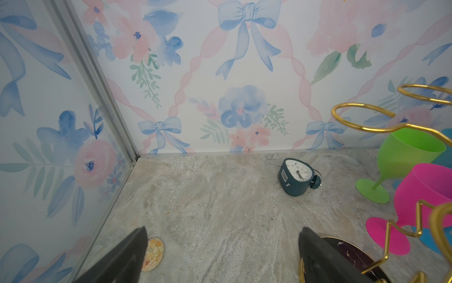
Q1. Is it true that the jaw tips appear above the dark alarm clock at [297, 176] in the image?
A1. no

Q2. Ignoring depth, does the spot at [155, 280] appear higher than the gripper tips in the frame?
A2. no

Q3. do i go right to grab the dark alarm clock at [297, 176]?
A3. yes

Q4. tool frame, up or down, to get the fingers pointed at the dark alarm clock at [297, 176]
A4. down

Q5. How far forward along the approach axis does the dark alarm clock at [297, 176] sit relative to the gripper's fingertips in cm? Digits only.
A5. 27.6

